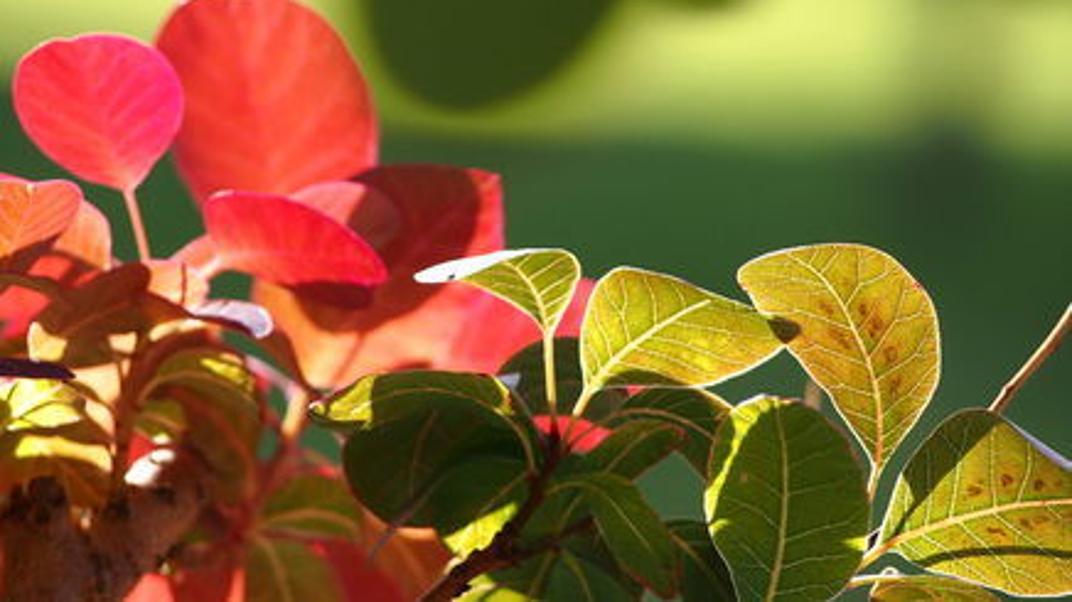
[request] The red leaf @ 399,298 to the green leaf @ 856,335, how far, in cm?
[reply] My estimate is 13.6 cm.
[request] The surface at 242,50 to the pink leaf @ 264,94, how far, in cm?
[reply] My estimate is 1.3 cm.
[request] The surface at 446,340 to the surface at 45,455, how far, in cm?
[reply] My estimate is 10.1 cm.
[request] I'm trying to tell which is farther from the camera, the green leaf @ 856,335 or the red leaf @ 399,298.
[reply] The more distant is the red leaf.
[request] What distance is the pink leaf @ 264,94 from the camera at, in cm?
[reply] Roughly 59.1 cm.
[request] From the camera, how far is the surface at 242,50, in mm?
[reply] Looks like 584 mm.
